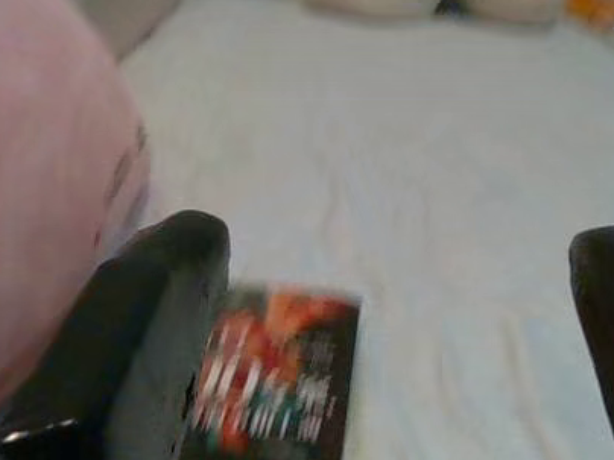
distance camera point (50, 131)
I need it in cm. 28.4
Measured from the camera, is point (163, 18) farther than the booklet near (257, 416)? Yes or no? yes
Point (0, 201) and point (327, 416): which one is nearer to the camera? point (0, 201)
